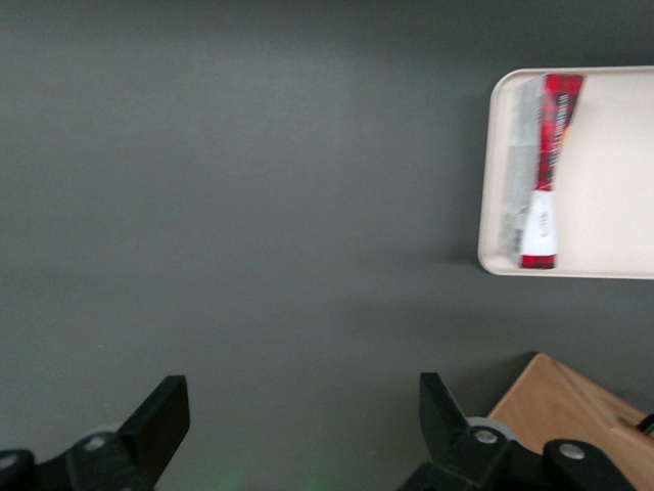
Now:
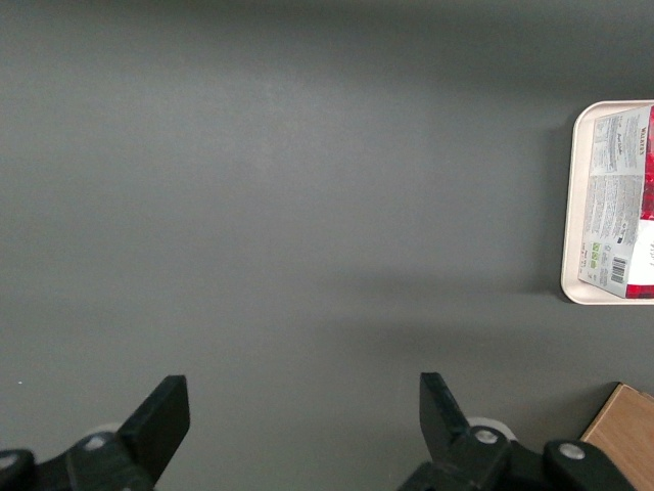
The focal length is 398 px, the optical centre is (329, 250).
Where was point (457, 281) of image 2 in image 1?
[377, 249]
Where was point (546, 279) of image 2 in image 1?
[464, 249]
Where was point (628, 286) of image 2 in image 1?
[523, 256]
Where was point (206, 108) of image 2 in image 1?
[137, 79]
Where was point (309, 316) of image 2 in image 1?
[239, 279]
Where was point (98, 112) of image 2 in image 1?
[39, 82]
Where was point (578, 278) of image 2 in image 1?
[496, 249]
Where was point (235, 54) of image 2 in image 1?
[160, 25]
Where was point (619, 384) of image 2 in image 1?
[537, 353]
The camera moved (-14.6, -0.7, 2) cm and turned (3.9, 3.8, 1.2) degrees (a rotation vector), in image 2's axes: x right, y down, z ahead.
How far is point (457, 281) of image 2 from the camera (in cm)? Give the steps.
In image 1: (377, 249)
Lens distortion: small
Without the rotation = (377, 249) rotated by (-3.9, -3.8, -1.2) degrees = (351, 275)
Disparity in x = 351 - 457 = -106 px
Pixels from centre = 351 - 329 = 22 px
Depth = (focal length × move right - pixels from centre × move ahead) / disparity = (398 × (-14.6) - 22 × 2) / (-106) = (-5810.8 - 44) / (-106) = -5854.8 / (-106) = 55.2 cm
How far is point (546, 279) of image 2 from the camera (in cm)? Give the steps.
In image 1: (464, 249)
Lens distortion: small
Without the rotation = (464, 249) rotated by (-3.9, -3.8, -1.2) degrees = (436, 273)
Disparity in x = 436 - 546 = -110 px
Pixels from centre = 436 - 329 = 107 px
Depth = (focal length × move right - pixels from centre × move ahead) / disparity = (398 × (-14.6) - 107 × 2) / (-110) = (-5810.8 - 214) / (-110) = -6024.8 / (-110) = 54.8 cm
